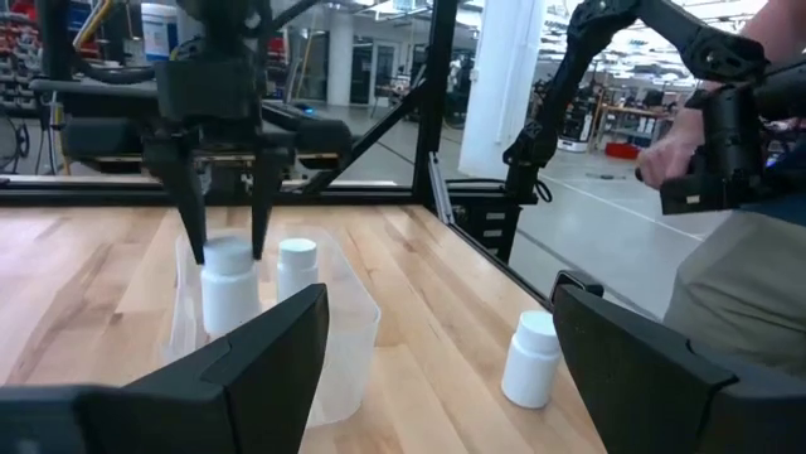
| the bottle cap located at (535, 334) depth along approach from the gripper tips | 0.139 metres |
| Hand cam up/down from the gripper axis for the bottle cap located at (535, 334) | down |
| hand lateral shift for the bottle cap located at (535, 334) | 0.077 metres to the right |
